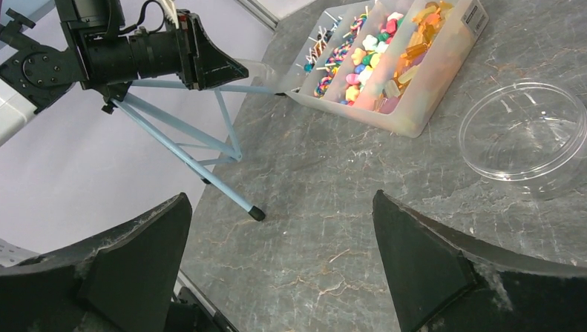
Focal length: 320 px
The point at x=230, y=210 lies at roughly 65.0 cm from the camera.
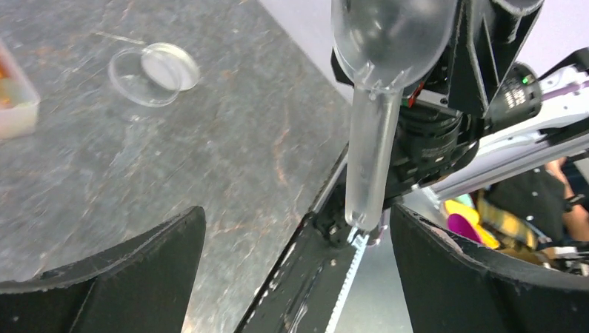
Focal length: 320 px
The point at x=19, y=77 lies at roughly 32.1 cm from the camera.
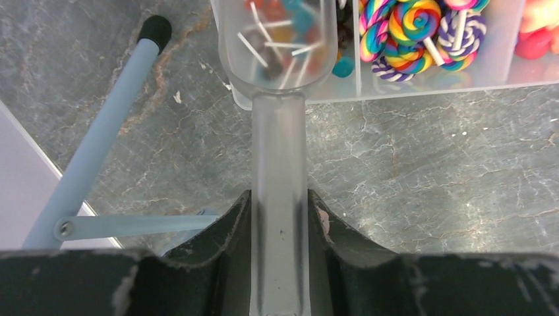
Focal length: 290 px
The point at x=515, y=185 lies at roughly 22.5 cm from the camera.
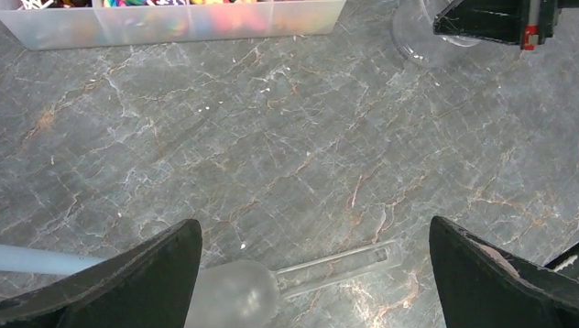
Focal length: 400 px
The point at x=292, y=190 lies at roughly 37.1 cm from the camera.
